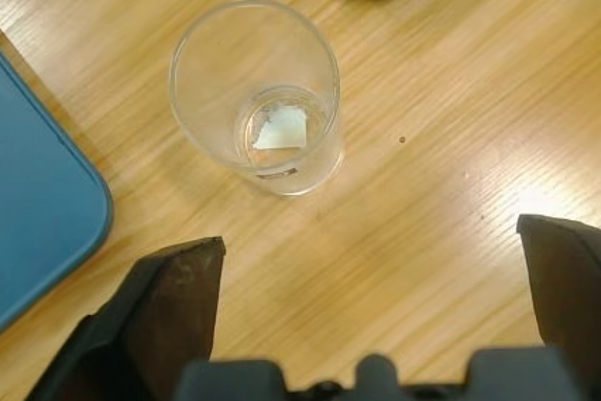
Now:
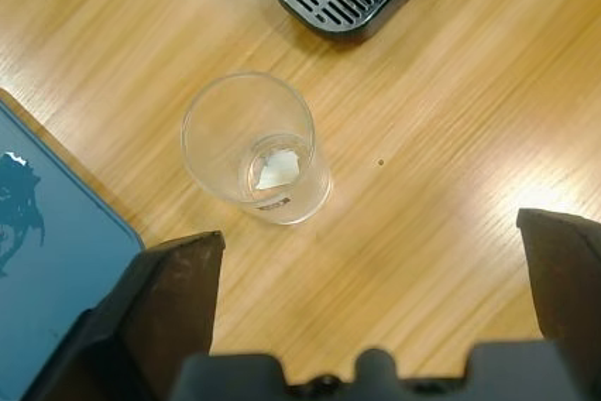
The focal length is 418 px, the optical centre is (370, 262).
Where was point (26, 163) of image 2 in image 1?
out of view
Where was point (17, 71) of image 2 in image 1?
out of view
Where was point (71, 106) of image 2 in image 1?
[40, 14]
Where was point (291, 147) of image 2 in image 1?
[300, 104]
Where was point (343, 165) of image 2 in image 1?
[358, 136]
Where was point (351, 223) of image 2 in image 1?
[359, 205]
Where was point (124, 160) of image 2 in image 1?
[98, 88]
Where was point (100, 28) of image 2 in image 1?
out of view
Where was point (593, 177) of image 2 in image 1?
out of view
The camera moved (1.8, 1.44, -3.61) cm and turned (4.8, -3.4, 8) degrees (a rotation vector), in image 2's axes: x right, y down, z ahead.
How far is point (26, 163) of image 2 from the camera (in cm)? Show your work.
Match in image 1: out of view, so can't triangulate
Depth by eye ≈ 30.7 cm
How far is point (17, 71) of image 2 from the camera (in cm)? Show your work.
Match in image 1: out of view, so can't triangulate
Depth by eye ≈ 31.4 cm
